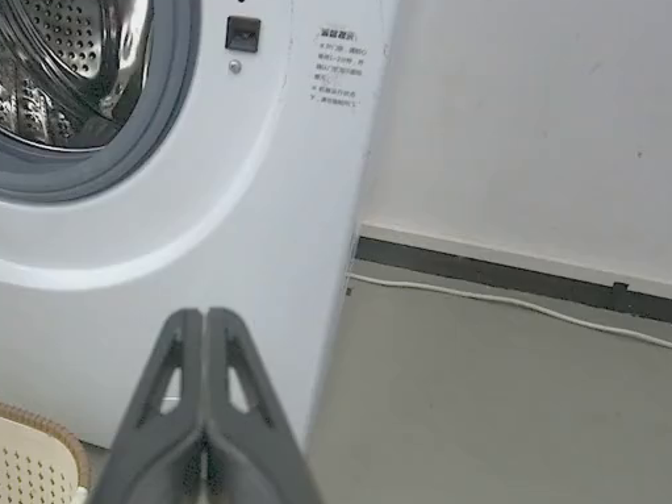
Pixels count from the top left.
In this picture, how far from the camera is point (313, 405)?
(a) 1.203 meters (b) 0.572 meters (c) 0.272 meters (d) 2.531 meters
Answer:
b
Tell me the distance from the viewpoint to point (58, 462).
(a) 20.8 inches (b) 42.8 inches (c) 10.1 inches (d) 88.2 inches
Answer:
a
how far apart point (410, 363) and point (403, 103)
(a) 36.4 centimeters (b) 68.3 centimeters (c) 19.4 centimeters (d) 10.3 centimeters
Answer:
a
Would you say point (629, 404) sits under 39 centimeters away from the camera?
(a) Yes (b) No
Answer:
b
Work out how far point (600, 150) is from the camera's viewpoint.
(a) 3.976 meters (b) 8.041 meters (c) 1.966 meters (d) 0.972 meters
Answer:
d
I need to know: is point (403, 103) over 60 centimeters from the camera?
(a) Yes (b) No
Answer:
a
